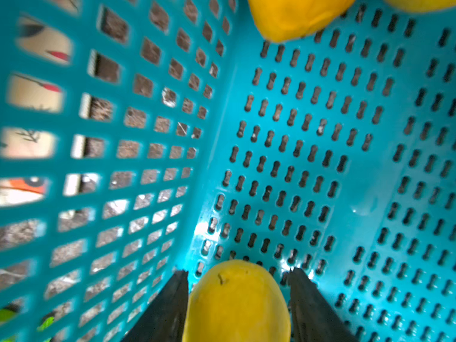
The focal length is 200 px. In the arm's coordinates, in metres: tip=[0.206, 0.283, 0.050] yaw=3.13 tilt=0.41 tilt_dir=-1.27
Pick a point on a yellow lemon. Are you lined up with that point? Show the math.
Yellow lemon: at (236, 305)
Going straight down, the gripper lands at: (237, 280)
Error right in the image ≈ 0.002 m
Error up in the image ≈ 0.000 m
Image right, in the arm's axes = (cos(yaw), sin(yaw)) = (cos(3.13), sin(3.13)) = (-1.000, 0.012)
Image up, in the arm's axes = (-sin(yaw), cos(yaw)) = (-0.012, -1.000)
Move = error right × image right + error up × image up = 0.002 × (-1.000, 0.012) + 0.000 × (-0.012, -1.000) = (-0.002, 0.000) m
New position = tip + move = (0.206, 0.283) + (-0.002, 0.000) = (0.204, 0.283) m
Distance to move = √((-0.002)² + 0.000²) = 0.002 m
Lined up (within 0.02 m)? 0.002 < 0.02, so yes
